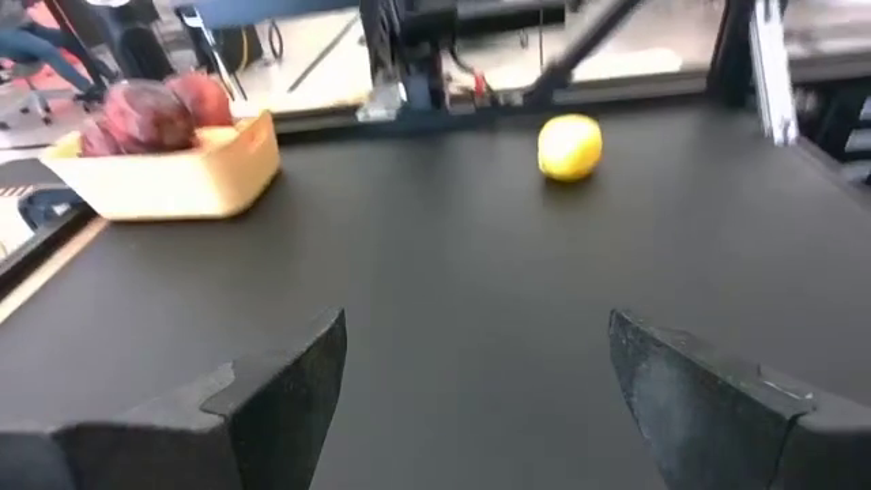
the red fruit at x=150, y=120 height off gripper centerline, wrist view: Up by 3.2 cm
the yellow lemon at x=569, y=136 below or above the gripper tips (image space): Above
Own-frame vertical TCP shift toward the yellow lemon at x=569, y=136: Up
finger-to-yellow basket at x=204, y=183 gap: 38.7 cm
